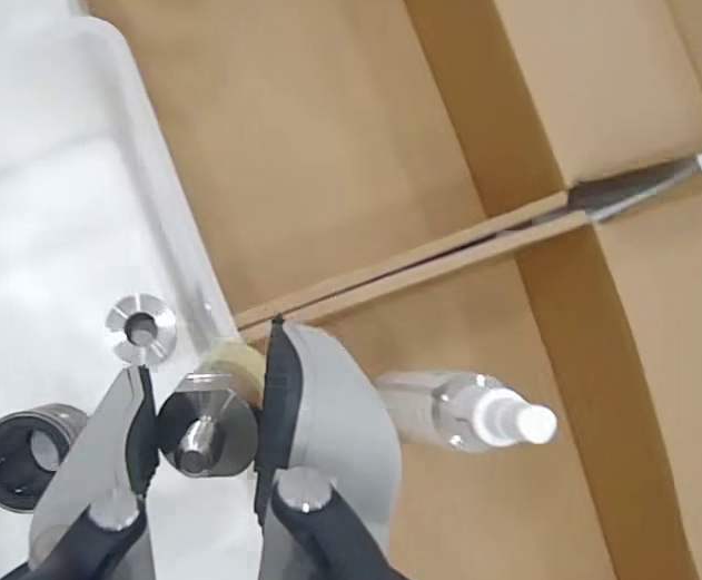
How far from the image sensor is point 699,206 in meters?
0.382

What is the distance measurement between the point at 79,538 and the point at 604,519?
393mm

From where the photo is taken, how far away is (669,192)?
0.364m

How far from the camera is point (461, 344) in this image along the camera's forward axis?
37.1cm

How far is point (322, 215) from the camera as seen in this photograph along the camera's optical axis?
13.95 inches

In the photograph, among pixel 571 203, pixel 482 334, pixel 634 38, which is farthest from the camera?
pixel 634 38

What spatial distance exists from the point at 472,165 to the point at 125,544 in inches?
13.98

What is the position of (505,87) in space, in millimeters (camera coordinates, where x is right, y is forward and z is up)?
(86, 347, 116)

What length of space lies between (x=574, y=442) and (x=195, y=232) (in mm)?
297

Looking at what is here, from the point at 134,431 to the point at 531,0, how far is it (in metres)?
0.353

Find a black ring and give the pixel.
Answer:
(17, 470)

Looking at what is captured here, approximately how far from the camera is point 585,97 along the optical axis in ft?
1.195

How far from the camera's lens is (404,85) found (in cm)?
38.5

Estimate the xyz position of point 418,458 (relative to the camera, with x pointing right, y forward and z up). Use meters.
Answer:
(0.043, 0.352, -0.110)

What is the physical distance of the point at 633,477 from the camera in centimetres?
35.2

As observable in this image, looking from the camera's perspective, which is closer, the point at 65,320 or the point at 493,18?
the point at 65,320

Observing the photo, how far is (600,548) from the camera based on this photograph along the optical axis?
38.2cm

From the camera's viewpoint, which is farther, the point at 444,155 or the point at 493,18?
the point at 444,155
